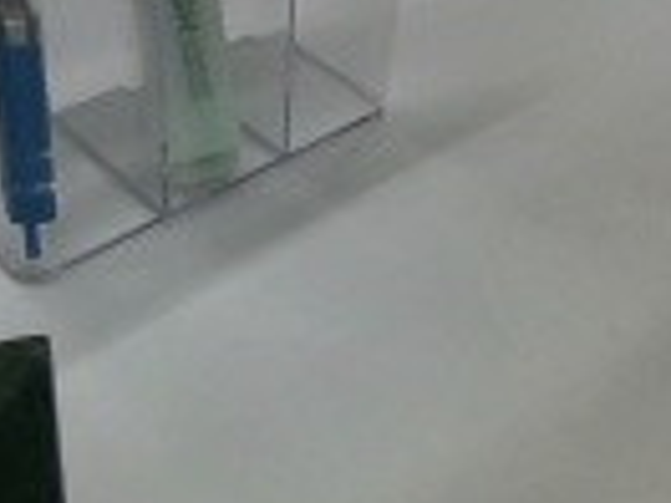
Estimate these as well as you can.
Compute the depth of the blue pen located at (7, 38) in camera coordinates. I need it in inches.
approx. 9.1 inches
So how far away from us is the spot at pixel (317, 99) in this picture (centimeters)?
approx. 31.3 centimeters
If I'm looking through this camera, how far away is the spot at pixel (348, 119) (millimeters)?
approx. 330 millimeters
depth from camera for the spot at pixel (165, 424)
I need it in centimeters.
approx. 24.7 centimeters
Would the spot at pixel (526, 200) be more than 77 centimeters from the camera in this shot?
no
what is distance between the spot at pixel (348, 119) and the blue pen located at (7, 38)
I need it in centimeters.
approx. 12.1 centimeters
